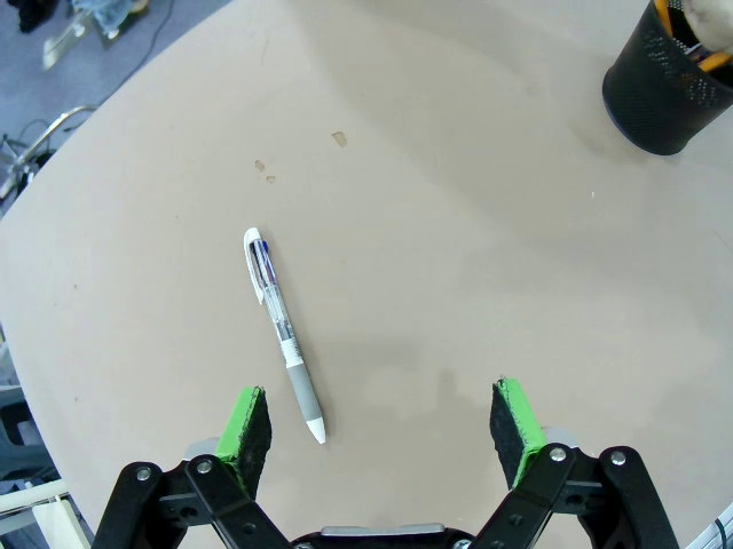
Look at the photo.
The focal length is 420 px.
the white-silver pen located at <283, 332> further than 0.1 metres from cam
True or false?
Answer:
true
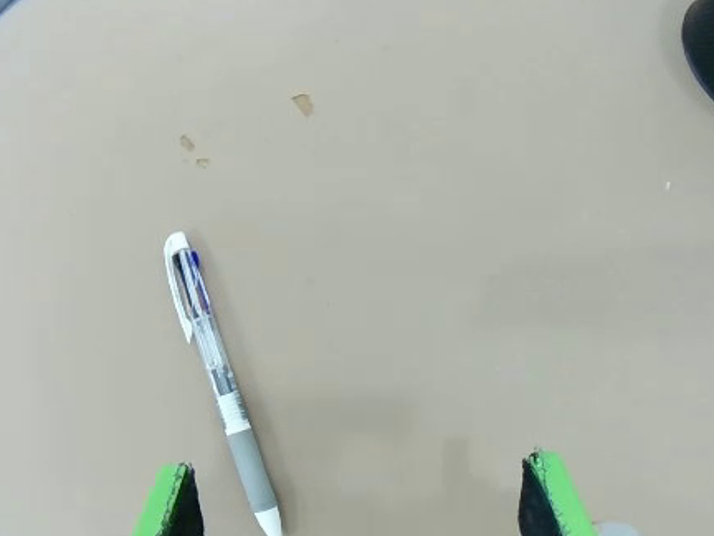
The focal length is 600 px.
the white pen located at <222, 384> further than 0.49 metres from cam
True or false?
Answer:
false
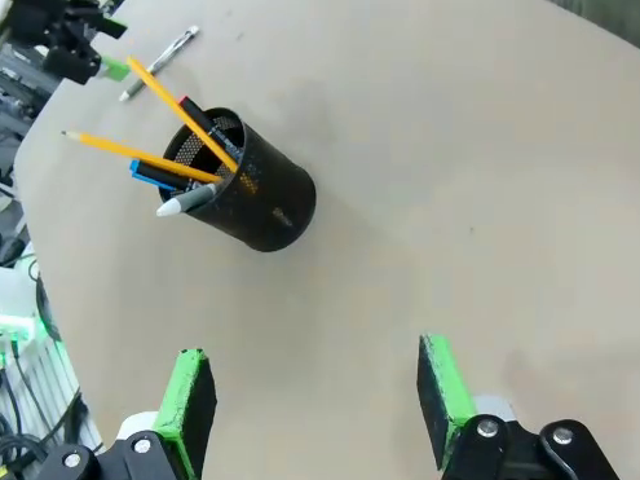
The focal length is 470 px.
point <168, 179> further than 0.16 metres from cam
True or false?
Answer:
true
